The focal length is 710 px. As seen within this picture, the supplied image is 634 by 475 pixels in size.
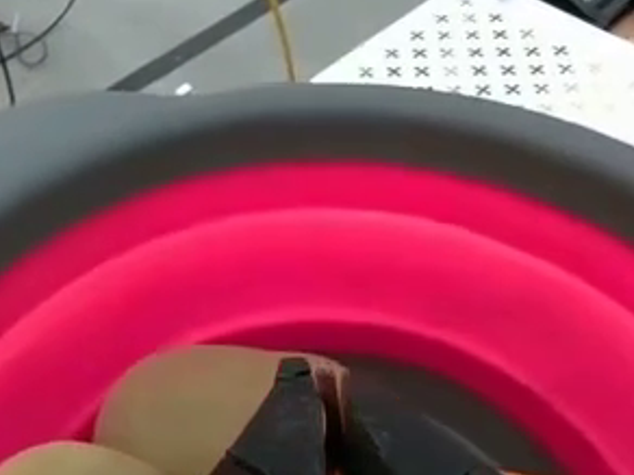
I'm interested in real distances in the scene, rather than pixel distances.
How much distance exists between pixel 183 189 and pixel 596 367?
0.100 m

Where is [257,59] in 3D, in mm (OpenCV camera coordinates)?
(-157, -457, 1829)

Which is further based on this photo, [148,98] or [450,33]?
[450,33]

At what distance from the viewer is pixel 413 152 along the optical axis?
0.162 m

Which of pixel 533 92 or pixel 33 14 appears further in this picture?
pixel 33 14

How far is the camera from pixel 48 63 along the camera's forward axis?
1.847 metres

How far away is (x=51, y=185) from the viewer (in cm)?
14.6

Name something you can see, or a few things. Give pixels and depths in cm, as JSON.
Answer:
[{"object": "olive-brown ovals", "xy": [185, 404], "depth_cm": 14.5}]

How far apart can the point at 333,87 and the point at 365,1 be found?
1919 millimetres

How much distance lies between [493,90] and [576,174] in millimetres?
138

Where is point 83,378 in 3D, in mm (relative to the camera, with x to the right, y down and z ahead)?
(-53, 32, 156)

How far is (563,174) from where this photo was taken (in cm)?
15.2

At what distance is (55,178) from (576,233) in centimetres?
11.2

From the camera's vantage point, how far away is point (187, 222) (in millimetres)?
166

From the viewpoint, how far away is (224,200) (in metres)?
0.167

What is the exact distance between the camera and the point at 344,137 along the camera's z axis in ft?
0.532

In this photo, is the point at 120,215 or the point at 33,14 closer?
the point at 120,215

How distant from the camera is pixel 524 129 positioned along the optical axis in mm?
154
